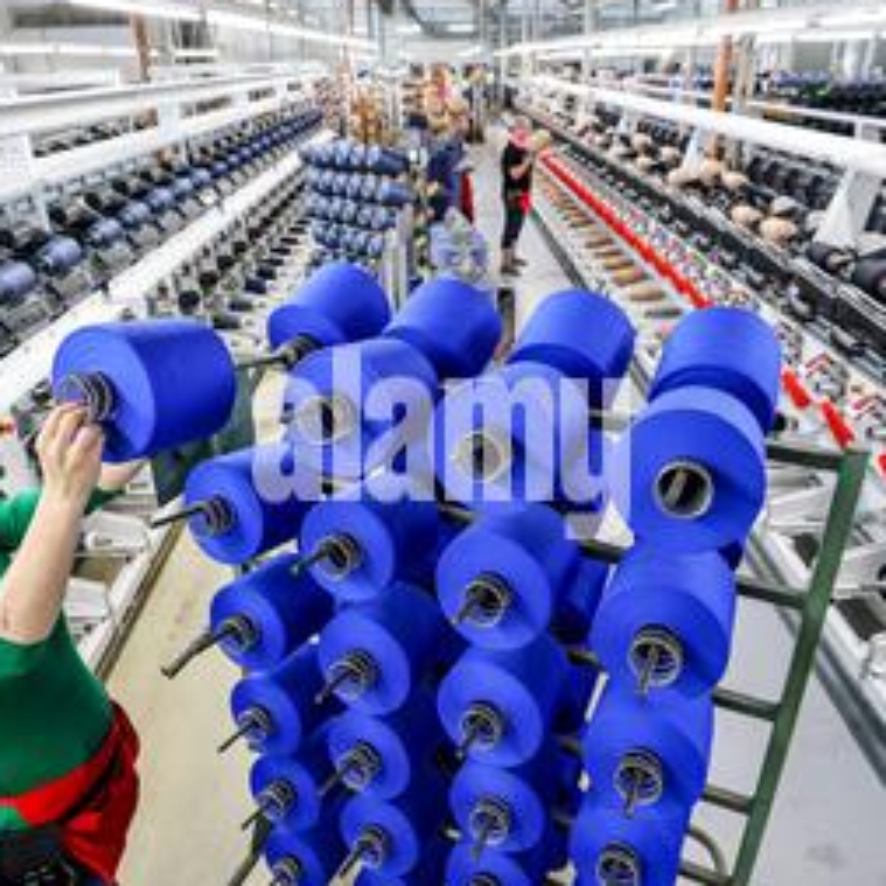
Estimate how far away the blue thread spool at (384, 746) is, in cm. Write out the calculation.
Edge pixels: (326, 753), (444, 753)
Real size ~ 32.6 cm
Apparent size = 444 - 326 = 118 px
Focal length ~ 780 px
Depth = focal length * real size / apparent size = 780 * 32.6 / 118 = 215.5 cm
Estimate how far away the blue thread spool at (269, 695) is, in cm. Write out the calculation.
Edge pixels: (221, 745), (326, 692)
Real size ~ 34.1 cm
Apparent size = sqrt((326 - 221)**2 + (745 - 692)**2) = 118 px
Depth = focal length * real size / apparent size = 780 * 34.1 / 118 = 225.4 cm
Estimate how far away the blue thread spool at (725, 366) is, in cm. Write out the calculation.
Edge pixels: (661, 347), (781, 384)
Real size ~ 29.4 cm
Apparent size = sqrt((781 - 661)**2 + (384 - 347)**2) = 126 px
Depth = focal length * real size / apparent size = 780 * 29.4 / 126 = 182.0 cm
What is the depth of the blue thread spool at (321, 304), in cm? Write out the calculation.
Edge pixels: (266, 328), (390, 302)
Real size ~ 37.5 cm
Apparent size = sqrt((390 - 266)**2 + (328 - 302)**2) = 127 px
Depth = focal length * real size / apparent size = 780 * 37.5 / 127 = 230.3 cm
